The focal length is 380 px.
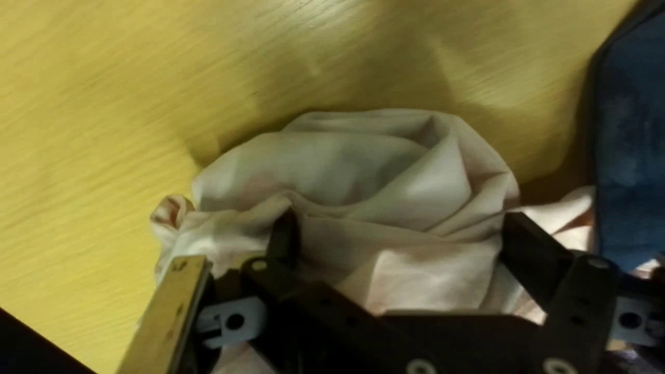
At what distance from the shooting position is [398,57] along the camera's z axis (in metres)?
0.176

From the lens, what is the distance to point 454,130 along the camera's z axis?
0.524ft

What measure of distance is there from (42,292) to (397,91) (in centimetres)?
29.8

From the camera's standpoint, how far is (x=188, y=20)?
0.172 m

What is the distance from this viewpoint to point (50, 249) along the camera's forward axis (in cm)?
26.1

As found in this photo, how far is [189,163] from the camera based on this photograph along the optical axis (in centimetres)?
21.5

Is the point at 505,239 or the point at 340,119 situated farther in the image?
the point at 340,119

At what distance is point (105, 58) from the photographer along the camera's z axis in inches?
7.23

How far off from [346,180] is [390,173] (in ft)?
0.062

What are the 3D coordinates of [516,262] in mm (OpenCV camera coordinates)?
(72, 29, 149)

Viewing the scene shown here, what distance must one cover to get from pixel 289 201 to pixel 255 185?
20 mm

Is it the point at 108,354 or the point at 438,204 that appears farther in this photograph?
the point at 108,354

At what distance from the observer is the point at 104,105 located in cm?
19.7

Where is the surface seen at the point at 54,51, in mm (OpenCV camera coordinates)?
(-133, -65, 183)

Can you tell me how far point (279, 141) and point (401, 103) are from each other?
0.065 metres

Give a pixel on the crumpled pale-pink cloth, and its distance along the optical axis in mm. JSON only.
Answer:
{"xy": [364, 173], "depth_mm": 164}

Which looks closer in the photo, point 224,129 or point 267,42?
point 267,42

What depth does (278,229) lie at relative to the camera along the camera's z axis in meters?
0.139
